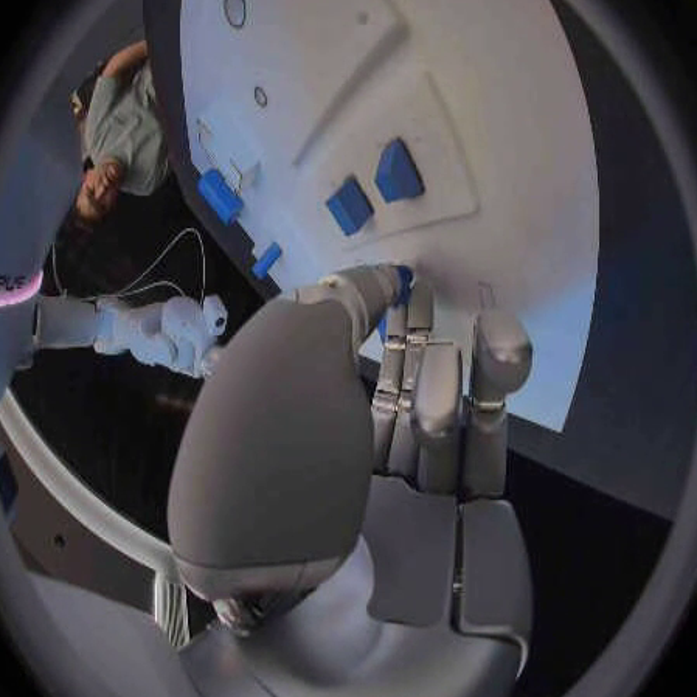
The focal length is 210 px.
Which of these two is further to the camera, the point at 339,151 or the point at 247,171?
the point at 247,171

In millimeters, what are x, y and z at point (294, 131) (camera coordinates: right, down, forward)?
(-34, -111, 107)

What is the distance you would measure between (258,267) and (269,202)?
0.204ft

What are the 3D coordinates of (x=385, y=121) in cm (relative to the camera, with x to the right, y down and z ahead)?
(1.7, -7.9, 7.2)

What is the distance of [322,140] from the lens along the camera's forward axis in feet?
0.33

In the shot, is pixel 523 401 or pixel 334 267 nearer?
pixel 523 401

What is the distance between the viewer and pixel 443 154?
69 mm

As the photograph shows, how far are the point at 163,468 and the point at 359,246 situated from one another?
140.2cm

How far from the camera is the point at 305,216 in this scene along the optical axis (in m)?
0.17

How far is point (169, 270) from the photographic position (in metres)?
0.55

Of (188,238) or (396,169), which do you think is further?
(188,238)

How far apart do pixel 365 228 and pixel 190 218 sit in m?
0.83

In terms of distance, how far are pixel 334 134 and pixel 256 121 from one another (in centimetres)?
8.0

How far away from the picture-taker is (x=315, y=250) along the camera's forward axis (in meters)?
0.20

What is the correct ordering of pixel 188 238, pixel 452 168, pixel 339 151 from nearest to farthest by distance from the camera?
1. pixel 452 168
2. pixel 339 151
3. pixel 188 238

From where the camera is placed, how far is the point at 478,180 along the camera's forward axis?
7.1cm

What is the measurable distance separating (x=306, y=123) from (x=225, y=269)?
31.22 inches

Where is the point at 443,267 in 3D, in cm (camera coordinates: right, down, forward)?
(5.8, -4.0, 12.0)

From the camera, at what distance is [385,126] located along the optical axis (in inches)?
2.92

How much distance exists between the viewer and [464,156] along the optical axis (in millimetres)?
67

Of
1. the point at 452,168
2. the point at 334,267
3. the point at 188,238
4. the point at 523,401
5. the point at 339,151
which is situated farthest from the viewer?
the point at 188,238

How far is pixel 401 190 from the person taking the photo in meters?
0.08

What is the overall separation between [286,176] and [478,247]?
0.482ft
